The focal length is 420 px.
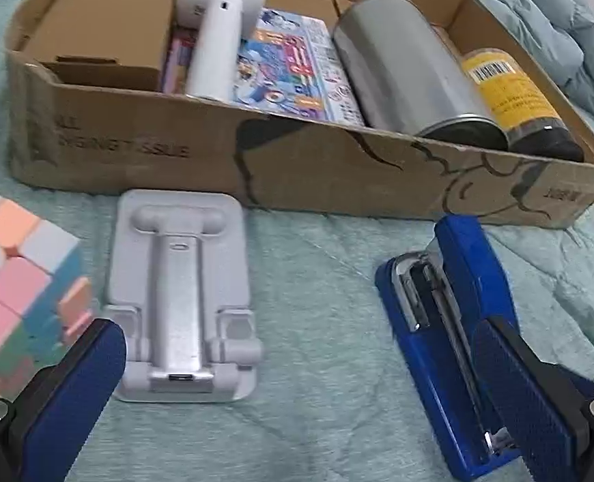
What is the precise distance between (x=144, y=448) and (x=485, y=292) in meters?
0.160

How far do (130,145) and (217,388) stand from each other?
0.118 m

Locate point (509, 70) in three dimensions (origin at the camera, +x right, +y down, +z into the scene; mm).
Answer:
(167, -129, 277)

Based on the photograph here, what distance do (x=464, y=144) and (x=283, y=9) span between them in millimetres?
295

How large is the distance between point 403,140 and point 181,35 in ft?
0.559

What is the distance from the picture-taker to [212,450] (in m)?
0.155

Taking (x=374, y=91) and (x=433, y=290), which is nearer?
(x=433, y=290)

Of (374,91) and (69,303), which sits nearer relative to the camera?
(69,303)

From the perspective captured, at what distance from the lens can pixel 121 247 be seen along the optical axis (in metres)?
0.189

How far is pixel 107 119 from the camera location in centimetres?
17.1

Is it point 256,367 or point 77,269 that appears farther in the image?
point 256,367

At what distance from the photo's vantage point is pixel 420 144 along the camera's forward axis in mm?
212

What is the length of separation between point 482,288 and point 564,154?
5.87 inches

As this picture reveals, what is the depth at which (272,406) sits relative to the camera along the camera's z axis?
0.574 feet

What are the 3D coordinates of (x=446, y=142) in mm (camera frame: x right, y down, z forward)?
(84, -54, 221)

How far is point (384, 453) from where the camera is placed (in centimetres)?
17.4

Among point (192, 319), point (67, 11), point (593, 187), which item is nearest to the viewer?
point (192, 319)

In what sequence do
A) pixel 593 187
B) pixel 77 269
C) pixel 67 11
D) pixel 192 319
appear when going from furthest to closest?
1. pixel 593 187
2. pixel 67 11
3. pixel 192 319
4. pixel 77 269

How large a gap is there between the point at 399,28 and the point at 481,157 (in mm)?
115

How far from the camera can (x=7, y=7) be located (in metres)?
0.288

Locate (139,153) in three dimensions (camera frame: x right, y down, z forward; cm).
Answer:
(-7.7, -4.2, 19.1)

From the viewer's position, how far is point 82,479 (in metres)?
0.130

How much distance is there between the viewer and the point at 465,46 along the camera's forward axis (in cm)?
46.9
